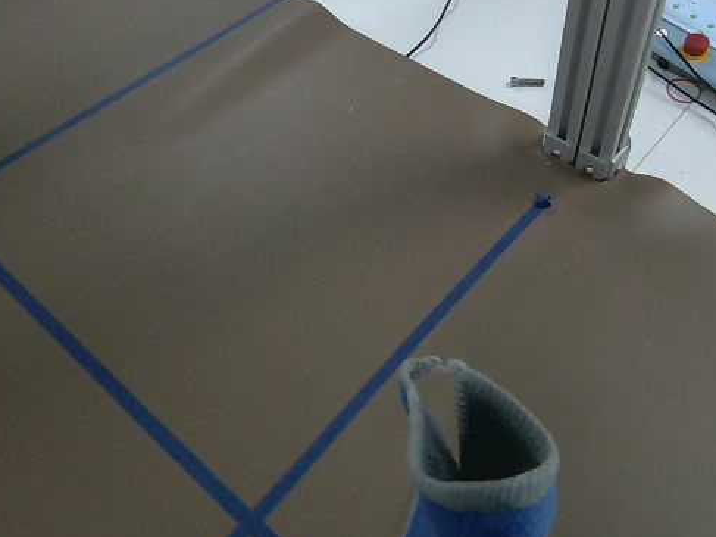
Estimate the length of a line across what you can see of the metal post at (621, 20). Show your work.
Physical size ≈ 6.6 cm
Edges: (566, 6), (656, 29)
Size in pixels = √((656 − 566)² + (29 − 6)²) = 93 px
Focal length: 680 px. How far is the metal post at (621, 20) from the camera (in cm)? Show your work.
Depth = focal length × physical size / size in pixels = 680 × 6.6 / 93 = 48.3 cm
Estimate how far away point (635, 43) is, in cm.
47.7
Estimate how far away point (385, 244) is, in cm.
54.6
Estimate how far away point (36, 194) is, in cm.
57.8
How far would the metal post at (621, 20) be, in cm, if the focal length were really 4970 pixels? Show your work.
Depth = focal length × physical size / size in pixels = 4970 × 6.6 / 93 = 352.7 cm
